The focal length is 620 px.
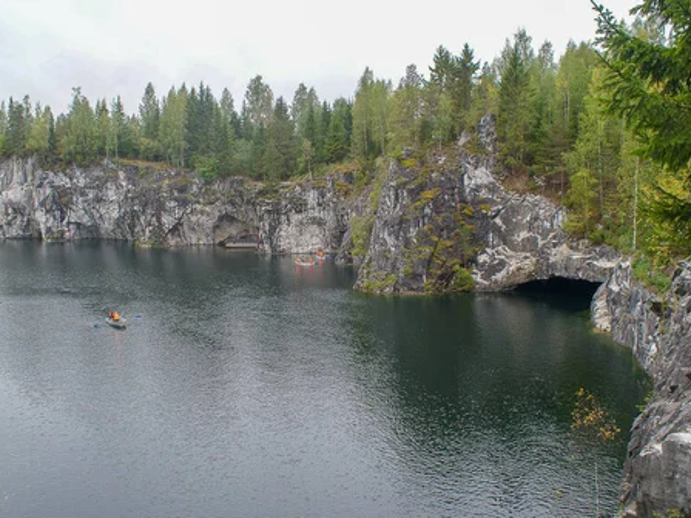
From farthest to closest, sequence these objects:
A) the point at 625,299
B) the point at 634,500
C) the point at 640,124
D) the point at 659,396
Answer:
the point at 625,299
the point at 659,396
the point at 634,500
the point at 640,124

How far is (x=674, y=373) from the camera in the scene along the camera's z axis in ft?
85.2

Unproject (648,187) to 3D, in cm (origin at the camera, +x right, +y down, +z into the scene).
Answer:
(2604, -616, 5412)

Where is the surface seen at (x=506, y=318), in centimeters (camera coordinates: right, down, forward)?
(1656, 611, 6449)

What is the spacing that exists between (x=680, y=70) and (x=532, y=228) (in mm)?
67419

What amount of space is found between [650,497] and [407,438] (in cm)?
1659

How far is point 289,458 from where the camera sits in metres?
33.4

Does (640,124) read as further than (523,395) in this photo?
No

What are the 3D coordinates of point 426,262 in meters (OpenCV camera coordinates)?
(10.34, 0.50, 80.01)

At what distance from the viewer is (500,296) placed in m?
76.6

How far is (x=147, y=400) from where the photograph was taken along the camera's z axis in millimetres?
41616

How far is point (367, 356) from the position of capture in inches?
2012

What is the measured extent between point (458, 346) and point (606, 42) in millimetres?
43371

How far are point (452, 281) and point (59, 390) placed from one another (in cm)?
5007

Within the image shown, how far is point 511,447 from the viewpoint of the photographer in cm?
3385

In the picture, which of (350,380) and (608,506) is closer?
(608,506)

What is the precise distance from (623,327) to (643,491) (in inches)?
1358

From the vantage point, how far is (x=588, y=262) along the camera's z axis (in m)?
70.0

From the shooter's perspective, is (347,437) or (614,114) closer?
(614,114)

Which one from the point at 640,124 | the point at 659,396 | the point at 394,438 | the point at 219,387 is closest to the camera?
the point at 640,124

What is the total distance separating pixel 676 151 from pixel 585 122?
2503 inches

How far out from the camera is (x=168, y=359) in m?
50.8

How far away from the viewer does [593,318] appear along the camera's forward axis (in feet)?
199
